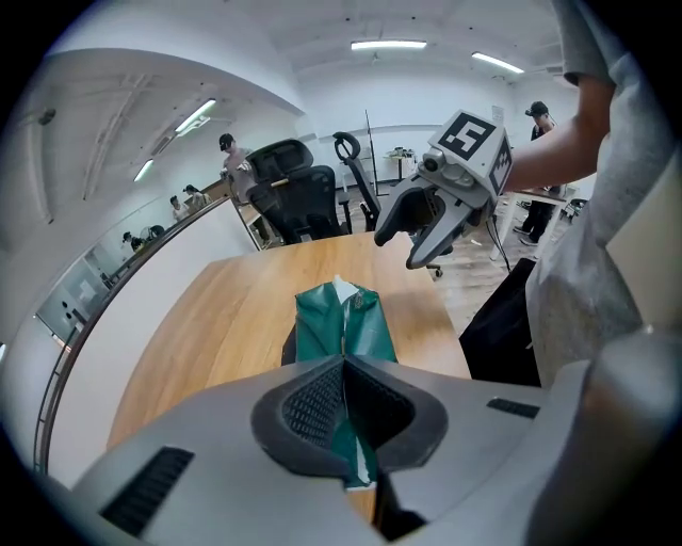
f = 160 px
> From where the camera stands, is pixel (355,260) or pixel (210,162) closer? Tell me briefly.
Pixel (355,260), it seems.
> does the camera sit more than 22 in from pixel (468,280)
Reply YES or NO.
YES
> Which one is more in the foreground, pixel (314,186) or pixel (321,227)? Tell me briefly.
Closer: pixel (314,186)
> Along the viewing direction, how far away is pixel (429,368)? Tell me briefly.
Close to 9.0 in.
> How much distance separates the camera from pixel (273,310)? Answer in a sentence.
It's 15.9 in away.
